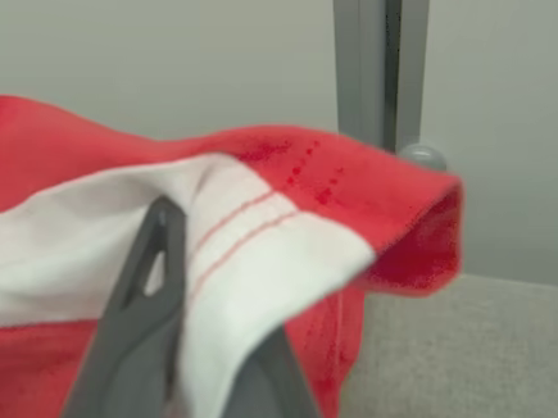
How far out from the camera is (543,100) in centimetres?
47.6

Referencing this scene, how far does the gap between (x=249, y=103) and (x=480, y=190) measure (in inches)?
8.09

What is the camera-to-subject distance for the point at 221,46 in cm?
51.9

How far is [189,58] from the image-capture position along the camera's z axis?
535 millimetres

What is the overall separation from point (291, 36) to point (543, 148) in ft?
0.688

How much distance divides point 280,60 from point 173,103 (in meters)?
0.117

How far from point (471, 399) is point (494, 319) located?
4.2 centimetres

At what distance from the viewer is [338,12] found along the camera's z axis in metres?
0.474

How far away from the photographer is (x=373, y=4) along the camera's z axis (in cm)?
46.8

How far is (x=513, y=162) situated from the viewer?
515mm

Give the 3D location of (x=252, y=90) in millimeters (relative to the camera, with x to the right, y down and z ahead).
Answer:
(-24, -104, 538)

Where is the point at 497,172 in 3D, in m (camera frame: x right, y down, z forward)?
(0.173, -0.031, 0.525)

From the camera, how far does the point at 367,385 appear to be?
21.8 cm

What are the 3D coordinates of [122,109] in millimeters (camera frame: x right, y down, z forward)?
(-153, -99, 597)

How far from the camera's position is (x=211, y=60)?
0.531 metres

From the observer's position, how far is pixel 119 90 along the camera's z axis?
580 millimetres
